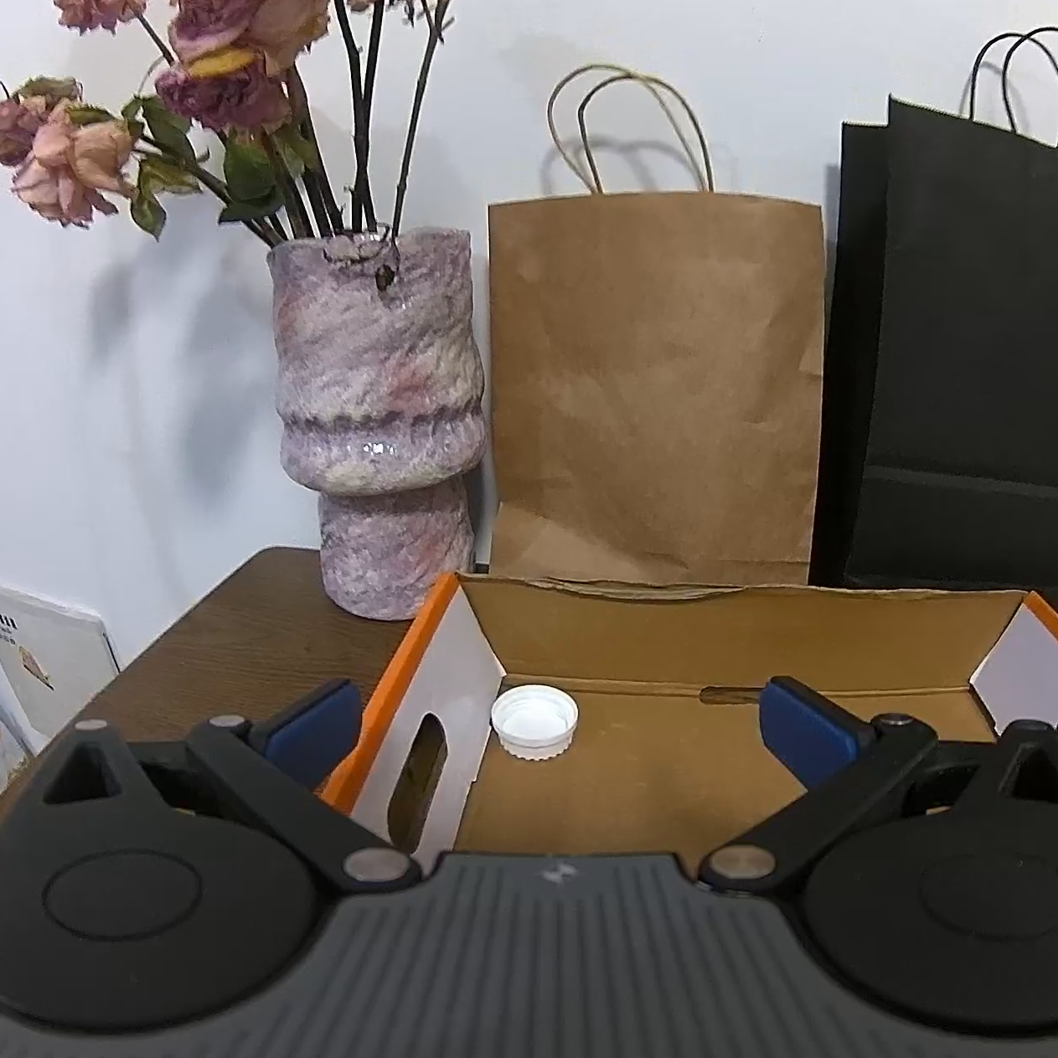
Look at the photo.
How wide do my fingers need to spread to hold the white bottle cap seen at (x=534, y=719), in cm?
4.2 cm.
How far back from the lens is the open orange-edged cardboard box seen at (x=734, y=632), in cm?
31.7 cm.
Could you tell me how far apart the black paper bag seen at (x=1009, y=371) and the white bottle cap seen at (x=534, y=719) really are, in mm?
317 mm.
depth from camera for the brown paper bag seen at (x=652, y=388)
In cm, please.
35.7 cm.
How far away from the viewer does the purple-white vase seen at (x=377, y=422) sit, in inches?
13.1 in.
